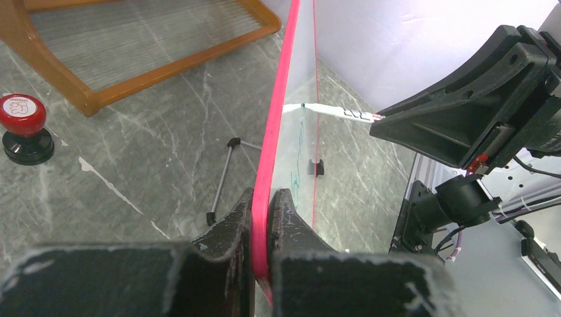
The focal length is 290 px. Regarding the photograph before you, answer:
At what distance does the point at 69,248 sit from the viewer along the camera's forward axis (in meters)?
0.035

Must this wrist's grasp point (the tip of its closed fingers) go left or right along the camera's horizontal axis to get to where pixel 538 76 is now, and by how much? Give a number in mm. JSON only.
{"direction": "right", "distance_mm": 169}

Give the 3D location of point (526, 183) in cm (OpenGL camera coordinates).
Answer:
(38.8, -3.7, -44.3)

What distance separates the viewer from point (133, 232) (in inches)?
12.45

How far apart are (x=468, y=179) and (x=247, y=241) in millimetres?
529

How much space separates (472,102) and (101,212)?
1.198 ft

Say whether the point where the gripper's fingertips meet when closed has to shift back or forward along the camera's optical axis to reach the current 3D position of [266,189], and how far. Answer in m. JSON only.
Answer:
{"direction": "back", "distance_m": 0.038}

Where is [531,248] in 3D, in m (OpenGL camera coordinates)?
(0.636, -0.223, -0.712)

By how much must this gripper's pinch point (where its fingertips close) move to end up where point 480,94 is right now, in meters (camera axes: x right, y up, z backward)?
(0.146, 0.064, -0.047)

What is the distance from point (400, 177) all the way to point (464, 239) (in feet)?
0.636

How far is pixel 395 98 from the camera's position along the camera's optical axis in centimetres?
77.3

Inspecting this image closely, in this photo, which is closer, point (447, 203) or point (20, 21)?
point (20, 21)

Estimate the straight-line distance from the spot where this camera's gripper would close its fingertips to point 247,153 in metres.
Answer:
0.312

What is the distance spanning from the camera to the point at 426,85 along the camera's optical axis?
71.9cm

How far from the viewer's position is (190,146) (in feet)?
1.346

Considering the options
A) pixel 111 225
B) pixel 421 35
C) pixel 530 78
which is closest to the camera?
pixel 530 78

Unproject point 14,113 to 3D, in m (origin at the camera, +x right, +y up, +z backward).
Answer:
(-0.234, 0.041, -0.250)

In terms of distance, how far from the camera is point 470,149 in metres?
0.225

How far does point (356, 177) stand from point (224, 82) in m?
0.311

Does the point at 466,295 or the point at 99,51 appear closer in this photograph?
the point at 99,51

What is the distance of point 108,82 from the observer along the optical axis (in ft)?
1.302

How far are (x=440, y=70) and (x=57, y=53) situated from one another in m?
0.758

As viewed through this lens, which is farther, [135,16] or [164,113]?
[135,16]

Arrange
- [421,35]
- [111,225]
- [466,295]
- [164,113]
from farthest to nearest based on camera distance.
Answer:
[421,35] → [466,295] → [164,113] → [111,225]

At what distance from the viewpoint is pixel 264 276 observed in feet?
0.150

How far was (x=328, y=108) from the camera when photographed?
0.851 feet

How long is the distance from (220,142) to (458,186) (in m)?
0.413
